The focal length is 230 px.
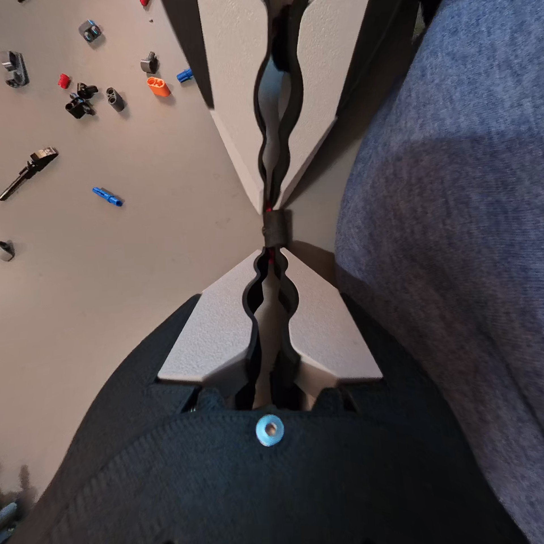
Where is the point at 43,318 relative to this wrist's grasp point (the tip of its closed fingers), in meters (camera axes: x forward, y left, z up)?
(0.016, 0.168, -0.050)

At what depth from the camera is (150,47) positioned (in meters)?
0.189

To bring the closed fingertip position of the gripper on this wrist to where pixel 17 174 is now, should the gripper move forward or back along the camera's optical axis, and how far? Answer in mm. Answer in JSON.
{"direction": "forward", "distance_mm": 36}

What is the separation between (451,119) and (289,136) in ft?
0.216

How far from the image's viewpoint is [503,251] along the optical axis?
6.4 centimetres

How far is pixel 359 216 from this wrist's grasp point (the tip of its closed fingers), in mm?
59

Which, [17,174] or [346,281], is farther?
[17,174]

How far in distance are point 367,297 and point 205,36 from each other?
126 mm

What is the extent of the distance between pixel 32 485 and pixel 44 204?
7.86 inches

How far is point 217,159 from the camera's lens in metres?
0.169

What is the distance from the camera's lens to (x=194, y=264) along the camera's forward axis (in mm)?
161

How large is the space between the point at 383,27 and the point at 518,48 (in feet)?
0.154

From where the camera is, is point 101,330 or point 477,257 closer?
point 477,257

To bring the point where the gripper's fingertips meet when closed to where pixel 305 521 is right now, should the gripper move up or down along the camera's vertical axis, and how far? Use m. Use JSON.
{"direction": "down", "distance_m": 0.057}

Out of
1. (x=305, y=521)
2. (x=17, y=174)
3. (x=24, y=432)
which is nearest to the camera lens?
(x=305, y=521)

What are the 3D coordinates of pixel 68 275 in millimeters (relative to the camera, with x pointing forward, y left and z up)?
(170, 152, -3)

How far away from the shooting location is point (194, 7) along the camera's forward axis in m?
0.081

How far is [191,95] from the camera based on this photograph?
0.586ft

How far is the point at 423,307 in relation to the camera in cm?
8.6

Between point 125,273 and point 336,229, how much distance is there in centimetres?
15.1

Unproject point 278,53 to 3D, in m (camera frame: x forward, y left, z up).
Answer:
(0.148, -0.004, 0.141)

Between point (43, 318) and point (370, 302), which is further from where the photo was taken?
point (43, 318)

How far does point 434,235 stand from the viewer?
0.256ft

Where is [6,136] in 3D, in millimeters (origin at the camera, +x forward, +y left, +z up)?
(194, 226, 115)

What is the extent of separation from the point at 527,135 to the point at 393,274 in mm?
55

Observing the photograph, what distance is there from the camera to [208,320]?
82 millimetres

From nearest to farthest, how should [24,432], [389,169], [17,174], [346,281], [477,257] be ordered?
[477,257] → [389,169] → [346,281] → [24,432] → [17,174]
